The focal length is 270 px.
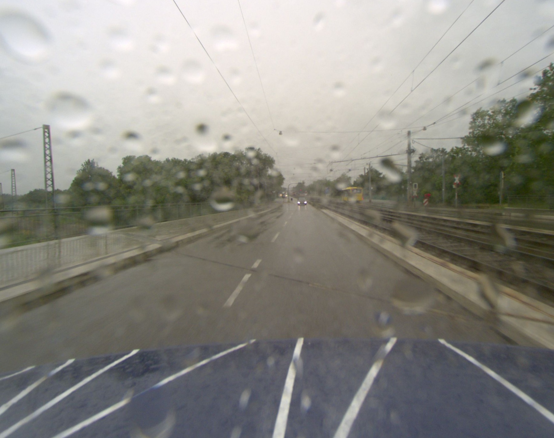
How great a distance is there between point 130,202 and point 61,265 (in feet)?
244

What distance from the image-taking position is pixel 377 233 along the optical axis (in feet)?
34.2

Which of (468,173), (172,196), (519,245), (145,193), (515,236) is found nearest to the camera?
(519,245)

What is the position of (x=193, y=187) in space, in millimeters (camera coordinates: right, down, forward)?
(-13985, -5492, 48090)

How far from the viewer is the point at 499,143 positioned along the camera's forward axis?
1309 inches

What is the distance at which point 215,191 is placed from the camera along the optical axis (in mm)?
50293

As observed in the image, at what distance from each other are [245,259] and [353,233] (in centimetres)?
549

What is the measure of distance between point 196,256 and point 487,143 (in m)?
43.0

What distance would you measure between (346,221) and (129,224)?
1158 centimetres

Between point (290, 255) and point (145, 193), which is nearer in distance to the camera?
point (290, 255)

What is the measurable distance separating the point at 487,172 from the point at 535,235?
3709 cm

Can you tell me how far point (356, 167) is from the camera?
140 ft

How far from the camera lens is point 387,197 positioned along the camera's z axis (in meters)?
64.0

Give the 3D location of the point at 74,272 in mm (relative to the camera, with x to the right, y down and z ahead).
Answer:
(-4437, 1155, 6634)

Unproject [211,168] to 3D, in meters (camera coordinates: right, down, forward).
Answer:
(-12.44, -9.87, 54.49)

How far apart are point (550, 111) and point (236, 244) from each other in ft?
80.8

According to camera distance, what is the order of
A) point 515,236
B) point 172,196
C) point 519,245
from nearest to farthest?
point 519,245 < point 515,236 < point 172,196

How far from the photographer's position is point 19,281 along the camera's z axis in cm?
610

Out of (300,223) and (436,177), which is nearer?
(300,223)

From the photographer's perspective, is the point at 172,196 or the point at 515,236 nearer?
the point at 515,236

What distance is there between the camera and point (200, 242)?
37.9ft

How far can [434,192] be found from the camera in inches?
1673

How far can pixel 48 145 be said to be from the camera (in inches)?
892
